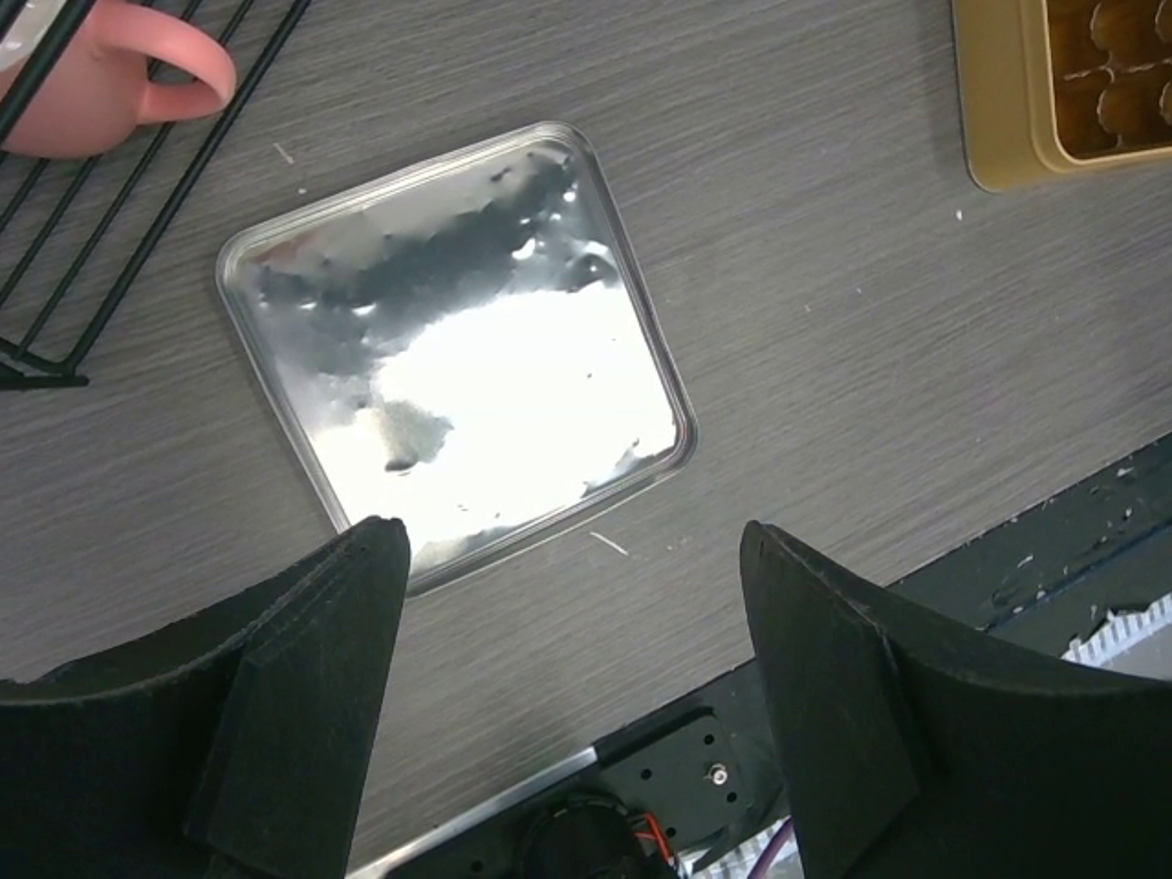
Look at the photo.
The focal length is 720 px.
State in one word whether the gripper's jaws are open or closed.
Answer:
Open
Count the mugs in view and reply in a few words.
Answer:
One mug
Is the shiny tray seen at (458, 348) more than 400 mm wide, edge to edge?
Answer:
no
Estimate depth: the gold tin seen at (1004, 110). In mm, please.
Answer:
386 mm
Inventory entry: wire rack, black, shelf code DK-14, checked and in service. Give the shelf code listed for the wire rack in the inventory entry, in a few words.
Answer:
DK-14
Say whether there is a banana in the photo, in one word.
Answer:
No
